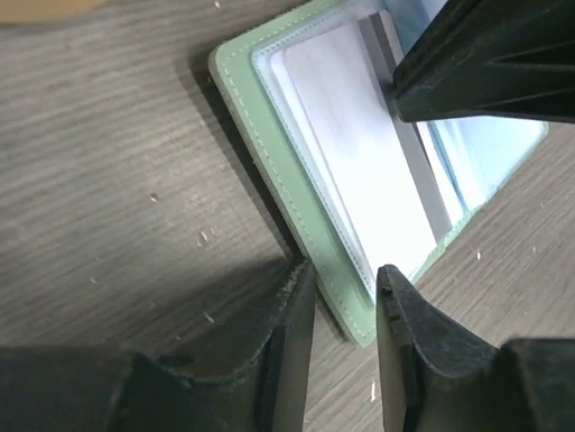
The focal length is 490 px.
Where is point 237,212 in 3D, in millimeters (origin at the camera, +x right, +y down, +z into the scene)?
(-14, -1, 140)

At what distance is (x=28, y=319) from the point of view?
0.368ft

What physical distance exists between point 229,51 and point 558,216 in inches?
8.09

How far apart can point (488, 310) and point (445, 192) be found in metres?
0.07

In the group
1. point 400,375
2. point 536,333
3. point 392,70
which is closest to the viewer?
point 400,375

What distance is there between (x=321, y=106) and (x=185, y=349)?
0.287ft

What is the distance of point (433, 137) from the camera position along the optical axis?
0.572ft

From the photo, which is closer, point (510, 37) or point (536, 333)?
point (510, 37)

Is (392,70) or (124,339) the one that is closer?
(124,339)

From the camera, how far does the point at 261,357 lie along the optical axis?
3.04 inches

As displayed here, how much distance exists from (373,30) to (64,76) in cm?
9.5

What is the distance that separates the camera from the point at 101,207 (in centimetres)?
12.0

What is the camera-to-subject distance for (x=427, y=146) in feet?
0.57

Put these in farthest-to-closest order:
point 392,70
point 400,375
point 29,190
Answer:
point 392,70 → point 29,190 → point 400,375

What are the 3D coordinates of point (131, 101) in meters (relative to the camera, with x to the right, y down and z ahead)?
(-0.037, -0.028, 0.123)

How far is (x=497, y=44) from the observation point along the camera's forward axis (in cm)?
12.3

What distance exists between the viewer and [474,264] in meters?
0.20

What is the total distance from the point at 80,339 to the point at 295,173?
69 mm

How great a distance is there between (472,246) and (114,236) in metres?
0.15

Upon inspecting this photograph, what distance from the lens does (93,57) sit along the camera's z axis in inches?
4.66

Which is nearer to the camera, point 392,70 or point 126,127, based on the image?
point 126,127

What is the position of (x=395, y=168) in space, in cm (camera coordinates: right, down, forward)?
(3.7, -1.6, 16.4)

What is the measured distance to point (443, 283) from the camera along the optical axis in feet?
0.63
